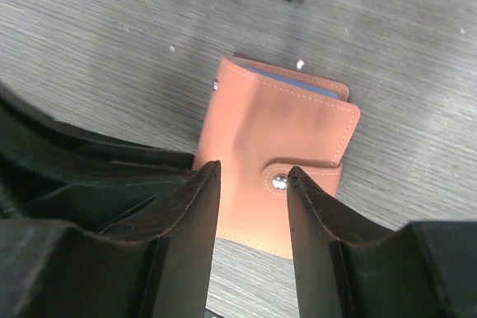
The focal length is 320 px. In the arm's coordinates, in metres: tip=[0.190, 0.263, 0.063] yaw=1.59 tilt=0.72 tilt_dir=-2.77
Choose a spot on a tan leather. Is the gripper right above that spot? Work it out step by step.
Tan leather: at (267, 126)
Where the gripper would land: (267, 157)
Offset right in the picture ≈ 0.000 m
Offset up in the picture ≈ 0.017 m
Picture right, in the arm's axes = (cos(yaw), sin(yaw)) = (cos(1.59), sin(1.59)) = (-0.019, 1.000)
Picture up, in the arm's axes = (-sin(yaw), cos(yaw)) = (-1.000, -0.019)
Move = offset right × picture right + offset up × picture up = 0.000 × (-0.019, 1.000) + 0.017 × (-1.000, -0.019) = (-0.017, 0.000) m
Target = tip + move = (0.190, 0.263) + (-0.017, 0.000) = (0.173, 0.263) m
Length of the move = √((-0.017)² + 0.000²) = 0.017 m
Lined up (within 0.02 m)? 0.017 < 0.02, so yes
